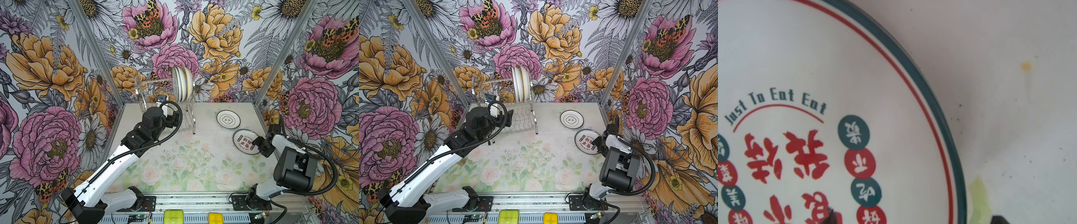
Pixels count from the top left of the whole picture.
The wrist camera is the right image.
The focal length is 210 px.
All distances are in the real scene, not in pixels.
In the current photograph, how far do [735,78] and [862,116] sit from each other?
0.256 ft

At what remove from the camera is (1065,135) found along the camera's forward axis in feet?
0.33

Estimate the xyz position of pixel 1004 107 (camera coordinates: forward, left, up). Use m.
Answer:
(0.106, -0.056, 0.002)

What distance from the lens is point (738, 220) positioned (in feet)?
0.51

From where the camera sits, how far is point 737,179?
0.483ft

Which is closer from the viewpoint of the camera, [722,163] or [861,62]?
[861,62]

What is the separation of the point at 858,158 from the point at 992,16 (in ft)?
0.32

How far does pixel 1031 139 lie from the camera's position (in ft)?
0.35

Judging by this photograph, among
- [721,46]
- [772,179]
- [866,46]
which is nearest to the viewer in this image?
[866,46]

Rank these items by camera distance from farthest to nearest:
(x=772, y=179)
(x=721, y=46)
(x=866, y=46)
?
1. (x=772, y=179)
2. (x=721, y=46)
3. (x=866, y=46)

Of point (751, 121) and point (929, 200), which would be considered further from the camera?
point (751, 121)

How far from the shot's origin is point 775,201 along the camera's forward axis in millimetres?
143

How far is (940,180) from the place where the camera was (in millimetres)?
97

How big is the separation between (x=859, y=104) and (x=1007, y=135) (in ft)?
0.26

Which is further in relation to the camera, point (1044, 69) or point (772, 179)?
point (772, 179)

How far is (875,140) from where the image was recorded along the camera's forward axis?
115 mm

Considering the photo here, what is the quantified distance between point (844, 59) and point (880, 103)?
2.6cm

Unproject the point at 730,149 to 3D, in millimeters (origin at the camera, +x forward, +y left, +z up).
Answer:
(143, 104, -22)

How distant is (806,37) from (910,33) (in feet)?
0.17

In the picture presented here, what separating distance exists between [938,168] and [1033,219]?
7.0 centimetres

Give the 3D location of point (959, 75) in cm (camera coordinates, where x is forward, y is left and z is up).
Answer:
(10.7, -3.2, 1.8)

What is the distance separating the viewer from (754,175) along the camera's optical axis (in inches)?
5.63

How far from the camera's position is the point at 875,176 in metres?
0.12
